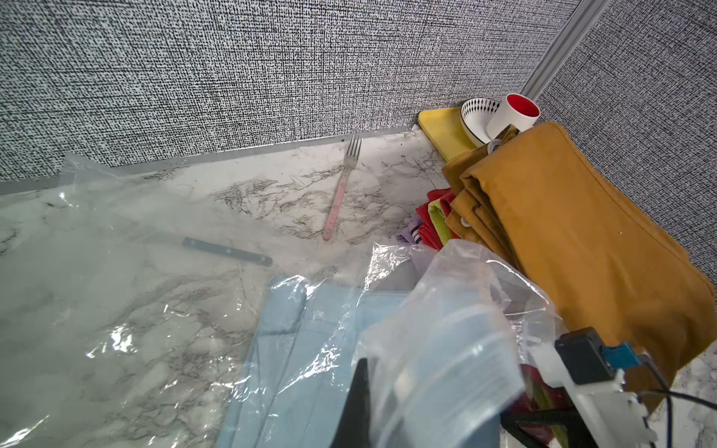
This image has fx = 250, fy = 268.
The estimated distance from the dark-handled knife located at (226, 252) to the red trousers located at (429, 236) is 27 centimetres.
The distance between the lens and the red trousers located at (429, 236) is 33 centimetres.
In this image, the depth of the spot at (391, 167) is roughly 49 centimetres.
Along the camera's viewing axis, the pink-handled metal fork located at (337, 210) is 41 centimetres out.
